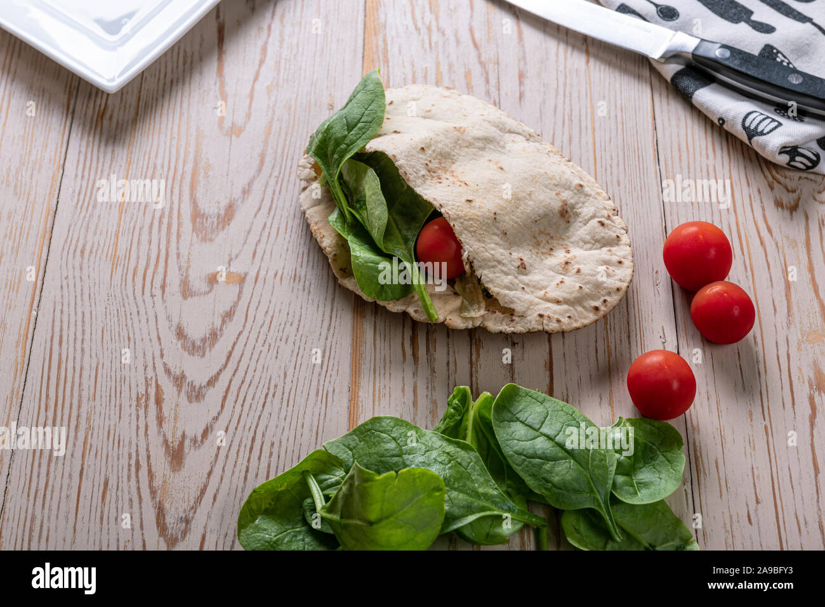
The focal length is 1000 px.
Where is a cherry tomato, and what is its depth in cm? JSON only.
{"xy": [660, 384], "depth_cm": 44.4}
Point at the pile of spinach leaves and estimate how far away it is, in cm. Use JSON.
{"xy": [475, 482], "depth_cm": 42.2}
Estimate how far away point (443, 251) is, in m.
0.464
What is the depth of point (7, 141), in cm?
52.5
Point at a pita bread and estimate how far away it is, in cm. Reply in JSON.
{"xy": [495, 216], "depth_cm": 47.1}
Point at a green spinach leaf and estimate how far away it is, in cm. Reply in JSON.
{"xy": [436, 458], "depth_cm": 42.4}
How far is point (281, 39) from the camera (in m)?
0.570
